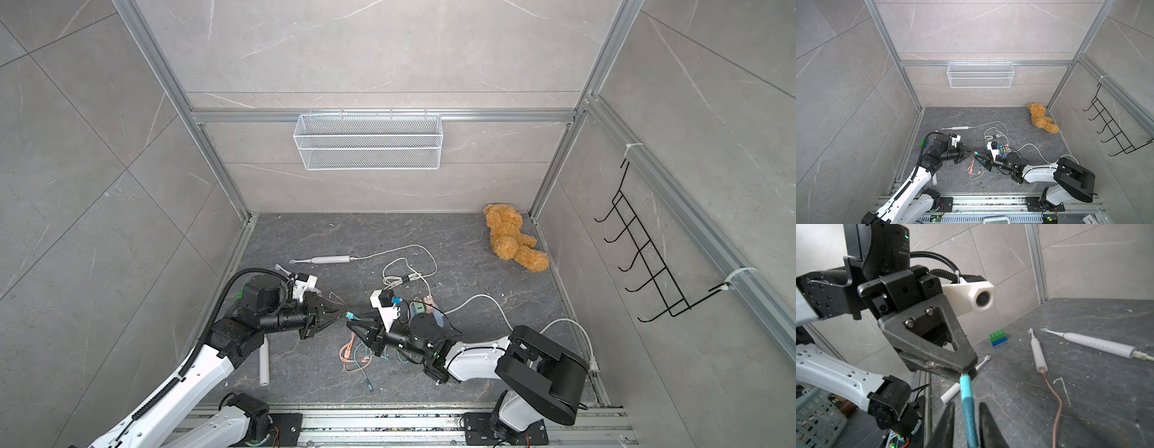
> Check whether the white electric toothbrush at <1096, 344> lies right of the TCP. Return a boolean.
True
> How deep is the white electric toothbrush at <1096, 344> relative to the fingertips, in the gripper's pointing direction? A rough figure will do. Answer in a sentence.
The fingertips would draw level with the white electric toothbrush at <1096, 344> after a forward move of 8 inches.
